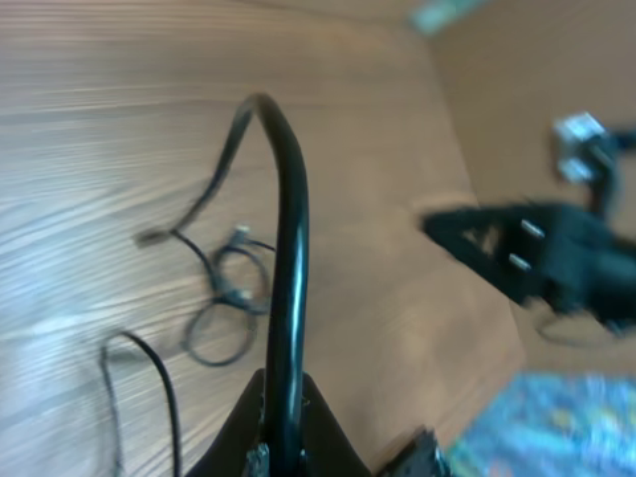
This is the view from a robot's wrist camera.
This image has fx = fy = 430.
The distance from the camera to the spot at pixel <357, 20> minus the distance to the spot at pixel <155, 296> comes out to 36 centimeters.
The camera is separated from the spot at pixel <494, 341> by 93 centimeters.
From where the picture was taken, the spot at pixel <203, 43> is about 59 centimeters away.
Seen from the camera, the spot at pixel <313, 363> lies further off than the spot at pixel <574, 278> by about 33 centimeters.
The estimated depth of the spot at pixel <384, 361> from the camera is 70 centimeters.
